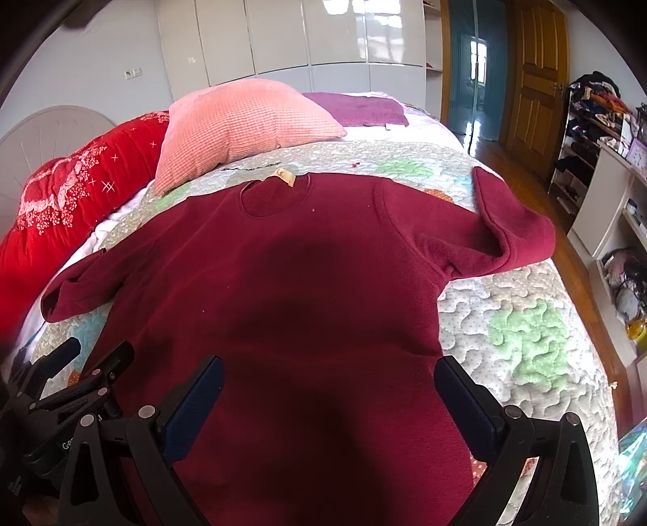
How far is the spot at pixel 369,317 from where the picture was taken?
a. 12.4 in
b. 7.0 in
b.
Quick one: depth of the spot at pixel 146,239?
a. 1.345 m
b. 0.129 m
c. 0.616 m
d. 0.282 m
d.
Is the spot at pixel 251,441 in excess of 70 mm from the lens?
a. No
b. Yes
b.
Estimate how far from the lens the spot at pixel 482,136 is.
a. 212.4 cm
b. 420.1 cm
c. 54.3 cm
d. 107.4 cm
a.
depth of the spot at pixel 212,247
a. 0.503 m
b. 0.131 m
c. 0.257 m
c.
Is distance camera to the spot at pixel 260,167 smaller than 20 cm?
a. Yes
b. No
b.
